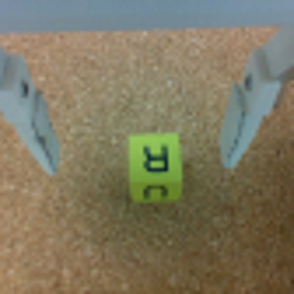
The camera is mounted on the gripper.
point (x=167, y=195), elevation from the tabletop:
0.8 inches
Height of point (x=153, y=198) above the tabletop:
0.6 inches
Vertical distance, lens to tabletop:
9.9 inches
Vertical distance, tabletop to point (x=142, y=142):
1.7 inches
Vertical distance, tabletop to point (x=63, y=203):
0.0 inches
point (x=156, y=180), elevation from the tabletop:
1.4 inches
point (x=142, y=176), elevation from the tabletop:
1.4 inches
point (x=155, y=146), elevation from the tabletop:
1.7 inches
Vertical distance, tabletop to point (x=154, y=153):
1.7 inches
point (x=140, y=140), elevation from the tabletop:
1.7 inches
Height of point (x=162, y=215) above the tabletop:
0.0 inches
